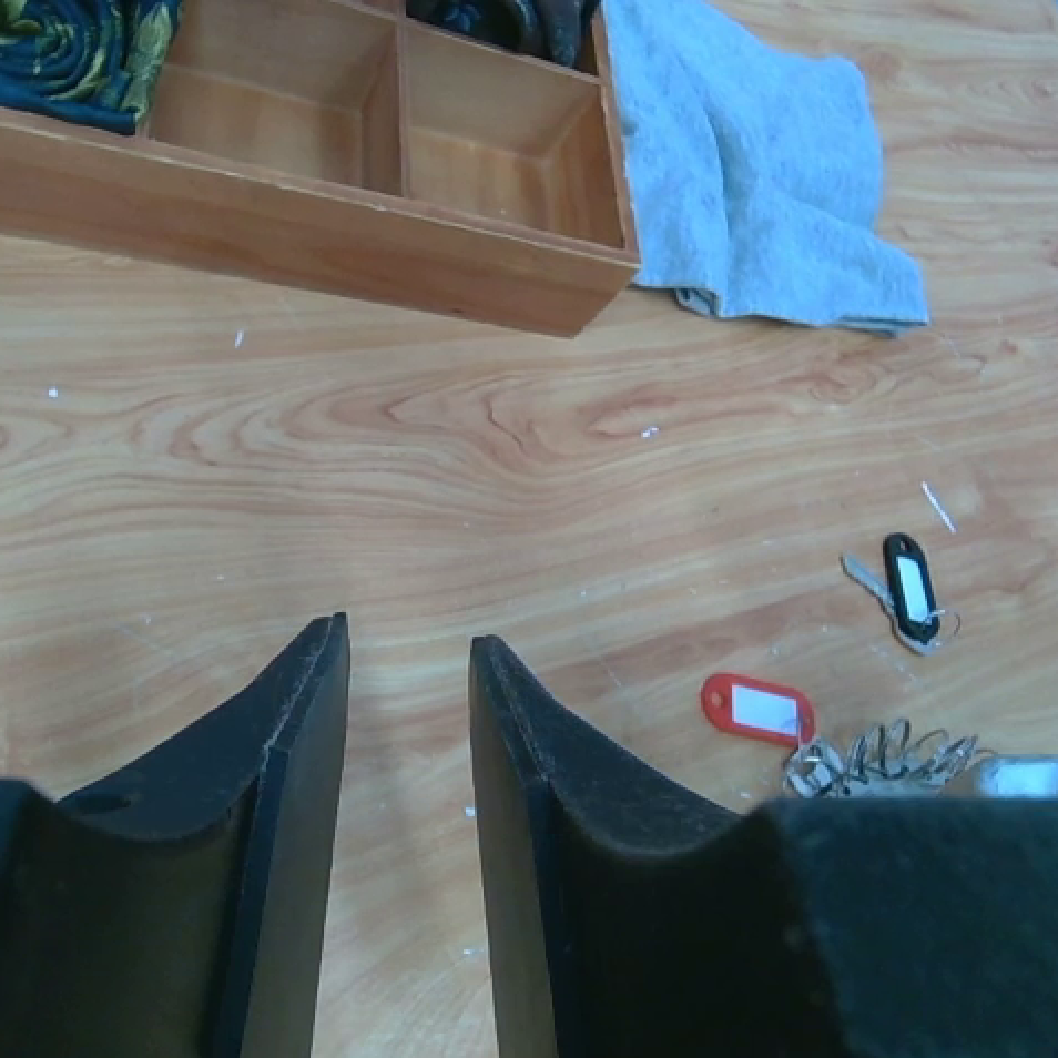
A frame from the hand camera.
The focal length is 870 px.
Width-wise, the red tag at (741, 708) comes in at 2.2 centimeters.
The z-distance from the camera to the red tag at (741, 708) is 31.7 centimeters.
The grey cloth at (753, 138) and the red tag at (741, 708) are 25.3 centimeters apart.
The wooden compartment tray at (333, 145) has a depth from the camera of 33.7 centimeters.
